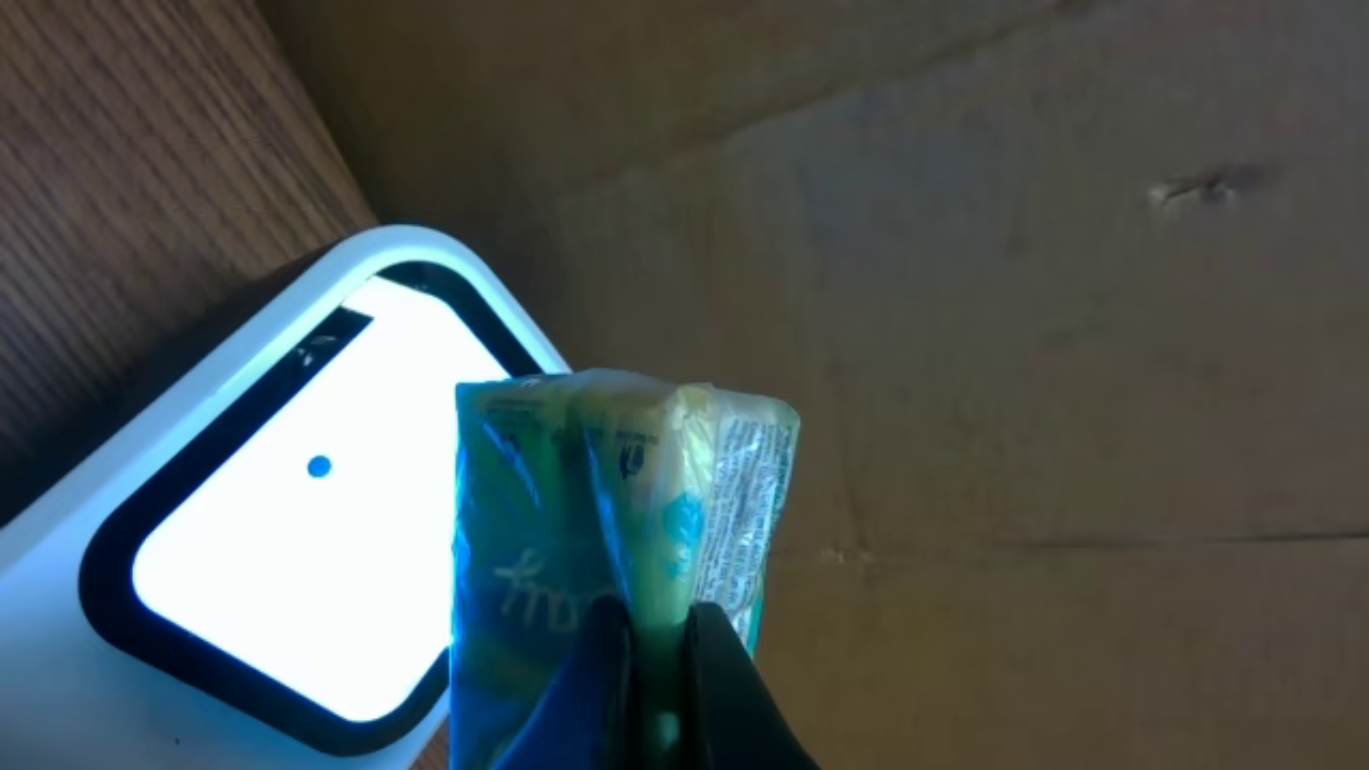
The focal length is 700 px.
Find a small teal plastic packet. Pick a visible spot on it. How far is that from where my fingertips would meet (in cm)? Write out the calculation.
Where the fingertips would meet: at (677, 636), depth ≈ 9.5 cm
Small teal plastic packet: at (625, 469), depth ≈ 8.7 cm
Ahead = object depth − fingertip depth = 8.7 − 9.5 = -0.8 cm
Right of the fingertips ≈ -0.6 cm
Down from the fingertips ≈ -2.4 cm
Distance = √(ahead² + right² + down²) = √((-0.8)² + (-0.6)² + (-2.4)²) = 2.6 cm
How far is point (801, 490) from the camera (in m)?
0.23
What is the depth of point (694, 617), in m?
0.09
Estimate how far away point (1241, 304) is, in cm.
15.3
